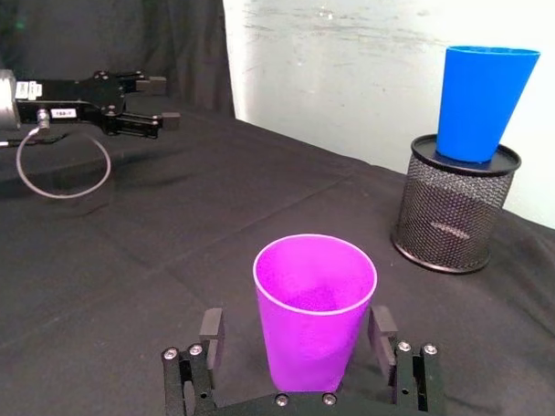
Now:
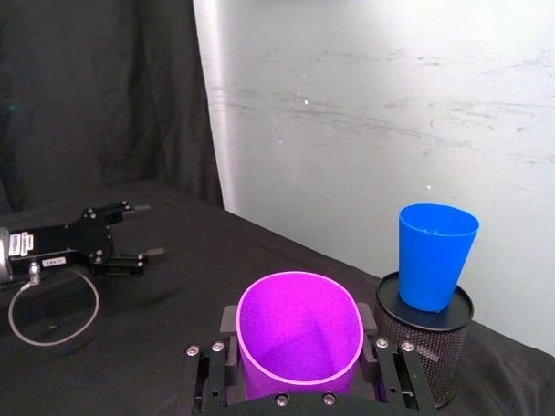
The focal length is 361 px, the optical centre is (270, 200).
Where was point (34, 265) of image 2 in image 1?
[42, 111]
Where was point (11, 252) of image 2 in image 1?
[18, 95]
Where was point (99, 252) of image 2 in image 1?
[111, 106]
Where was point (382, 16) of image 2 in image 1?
out of view
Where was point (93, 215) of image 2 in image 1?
[105, 77]
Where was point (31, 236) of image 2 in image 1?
[39, 86]
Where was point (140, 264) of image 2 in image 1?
[154, 122]
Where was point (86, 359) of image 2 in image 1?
[95, 220]
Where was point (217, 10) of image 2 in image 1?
out of view
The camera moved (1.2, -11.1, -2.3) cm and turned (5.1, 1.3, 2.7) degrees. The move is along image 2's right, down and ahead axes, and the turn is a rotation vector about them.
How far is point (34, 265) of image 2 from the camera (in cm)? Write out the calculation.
In image 1: (42, 111)
Lens distortion: small
Without the rotation = (42, 111) rotated by (-5.1, -1.3, -2.7) degrees = (31, 154)
Parallax in y = 154 - 265 = -111 px
Pixels from centre = 154 - 200 = -46 px
Depth = (focal length · move down - pixels from centre · move ahead) / parallax = (361 · (-11.1) - (-46) · (-2.3)) / (-111) = (-4007.1 - 105.8) / (-111) = -4112.9 / (-111) = 37.1 cm
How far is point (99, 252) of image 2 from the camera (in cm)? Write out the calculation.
In image 1: (111, 106)
Lens distortion: small
Without the rotation = (111, 106) rotated by (-5.1, -1.3, -2.7) degrees = (101, 146)
Parallax in y = 146 - 252 = -106 px
Pixels from centre = 146 - 200 = -54 px
Depth = (focal length · move down - pixels from centre · move ahead) / parallax = (361 · (-11.1) - (-54) · (-2.3)) / (-106) = (-4007.1 - 124.2) / (-106) = -4131.3 / (-106) = 39.0 cm
